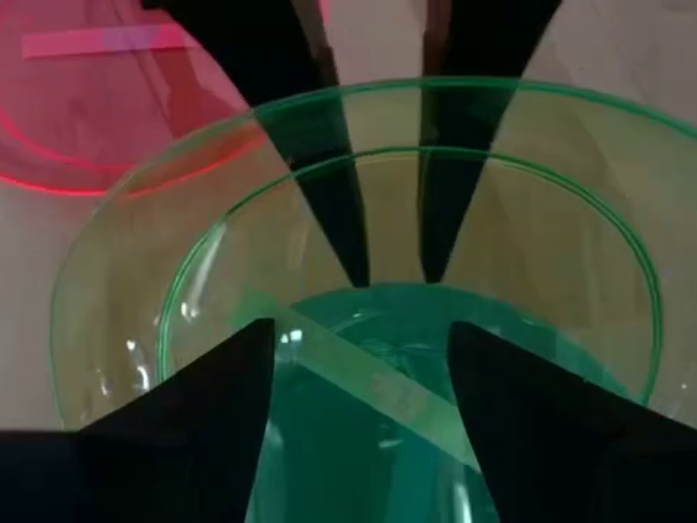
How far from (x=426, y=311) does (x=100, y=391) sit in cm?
10.2

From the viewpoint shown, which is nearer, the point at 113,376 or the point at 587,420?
the point at 587,420

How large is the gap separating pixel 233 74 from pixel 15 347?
0.403 ft

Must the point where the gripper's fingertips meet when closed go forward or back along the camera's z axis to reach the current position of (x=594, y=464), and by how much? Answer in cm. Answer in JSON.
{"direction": "back", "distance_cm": 4.9}

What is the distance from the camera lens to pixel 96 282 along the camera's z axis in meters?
0.149

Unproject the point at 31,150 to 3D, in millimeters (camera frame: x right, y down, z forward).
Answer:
(-112, -39, 160)

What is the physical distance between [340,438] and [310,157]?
8.1cm

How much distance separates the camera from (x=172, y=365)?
142 millimetres

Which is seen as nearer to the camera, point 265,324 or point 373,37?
point 265,324

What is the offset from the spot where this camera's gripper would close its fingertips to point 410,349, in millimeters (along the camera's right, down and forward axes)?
(12, 4, 22)

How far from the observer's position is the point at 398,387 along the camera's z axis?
0.426ft

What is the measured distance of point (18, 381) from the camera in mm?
136

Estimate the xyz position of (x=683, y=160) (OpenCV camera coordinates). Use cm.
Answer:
(11.7, -3.5, 16.8)

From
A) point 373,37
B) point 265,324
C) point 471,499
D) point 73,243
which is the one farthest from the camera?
point 373,37

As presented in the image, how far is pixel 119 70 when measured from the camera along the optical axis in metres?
0.173

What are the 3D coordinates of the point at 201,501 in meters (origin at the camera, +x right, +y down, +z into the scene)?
(-0.019, 0.031, 0.060)

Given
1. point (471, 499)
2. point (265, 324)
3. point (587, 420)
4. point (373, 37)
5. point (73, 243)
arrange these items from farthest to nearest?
point (373, 37) → point (73, 243) → point (471, 499) → point (265, 324) → point (587, 420)

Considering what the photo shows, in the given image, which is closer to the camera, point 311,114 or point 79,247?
point 311,114

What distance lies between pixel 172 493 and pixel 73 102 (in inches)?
6.50

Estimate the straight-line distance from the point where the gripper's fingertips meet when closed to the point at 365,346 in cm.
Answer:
2.2

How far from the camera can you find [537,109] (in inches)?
6.68

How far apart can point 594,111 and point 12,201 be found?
0.677 feet

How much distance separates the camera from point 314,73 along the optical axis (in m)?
0.069

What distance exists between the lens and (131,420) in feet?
0.196

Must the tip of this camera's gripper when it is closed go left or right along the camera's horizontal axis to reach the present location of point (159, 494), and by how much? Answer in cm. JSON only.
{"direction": "left", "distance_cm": 2.5}

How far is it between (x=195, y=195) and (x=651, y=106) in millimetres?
164

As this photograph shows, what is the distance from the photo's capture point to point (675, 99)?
18.2 cm
